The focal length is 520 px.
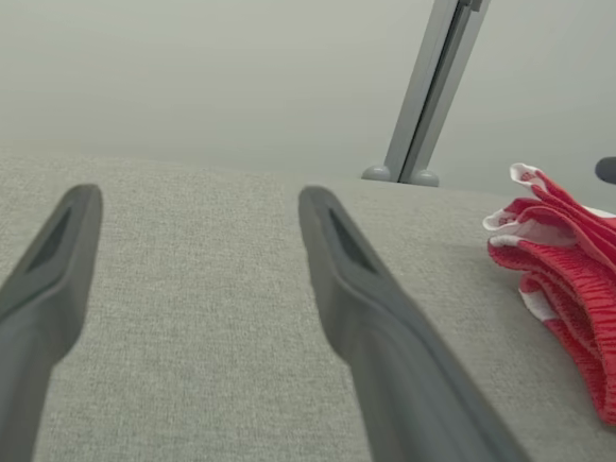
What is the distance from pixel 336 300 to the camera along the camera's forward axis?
85 millimetres

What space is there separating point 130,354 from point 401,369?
0.198 metres

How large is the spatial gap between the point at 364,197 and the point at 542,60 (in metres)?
0.426

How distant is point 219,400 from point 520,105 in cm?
65.2

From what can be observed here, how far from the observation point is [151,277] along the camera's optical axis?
28.6 centimetres

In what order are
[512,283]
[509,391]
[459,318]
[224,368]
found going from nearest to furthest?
[224,368], [509,391], [459,318], [512,283]

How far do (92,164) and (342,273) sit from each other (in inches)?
14.34

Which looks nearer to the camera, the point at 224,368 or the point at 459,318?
the point at 224,368

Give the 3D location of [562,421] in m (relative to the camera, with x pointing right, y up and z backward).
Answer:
(0.114, -0.085, -0.269)

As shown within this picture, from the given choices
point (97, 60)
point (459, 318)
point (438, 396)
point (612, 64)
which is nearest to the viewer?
point (438, 396)

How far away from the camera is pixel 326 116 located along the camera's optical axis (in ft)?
2.334

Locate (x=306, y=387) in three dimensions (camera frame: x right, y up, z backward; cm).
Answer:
(-0.2, -7.0, -24.9)

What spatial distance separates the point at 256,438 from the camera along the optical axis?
22.4 centimetres

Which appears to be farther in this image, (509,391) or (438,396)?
(509,391)

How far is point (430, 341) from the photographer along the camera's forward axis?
7.6 cm

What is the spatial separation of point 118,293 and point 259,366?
3.32 inches

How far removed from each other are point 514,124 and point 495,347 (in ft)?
1.760

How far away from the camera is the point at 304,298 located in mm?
299

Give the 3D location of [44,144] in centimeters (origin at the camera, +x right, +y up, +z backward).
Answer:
(-36.7, 11.8, -67.2)

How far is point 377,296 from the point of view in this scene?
0.264 ft

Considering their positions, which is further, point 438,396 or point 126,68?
point 126,68

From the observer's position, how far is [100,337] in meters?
0.245

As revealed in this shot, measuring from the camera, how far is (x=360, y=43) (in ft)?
2.156
